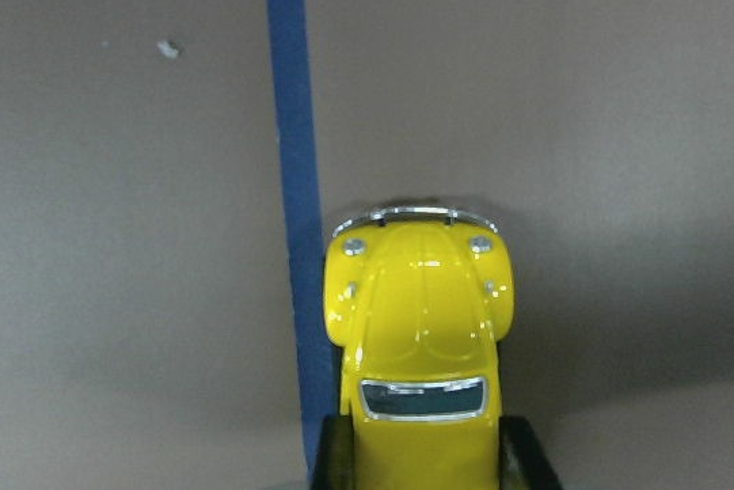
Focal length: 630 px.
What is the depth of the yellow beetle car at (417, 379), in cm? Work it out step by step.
Physical size ≈ 3.8 cm
Opposite edges: (341, 379), (498, 379)
Size in the image = 498 - 341 = 157 px
Depth = focal length × physical size / size in the image = 630 × 3.8 / 157 = 15.2 cm
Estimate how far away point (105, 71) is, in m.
0.168
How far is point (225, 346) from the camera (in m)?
0.179
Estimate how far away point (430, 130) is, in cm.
17.0
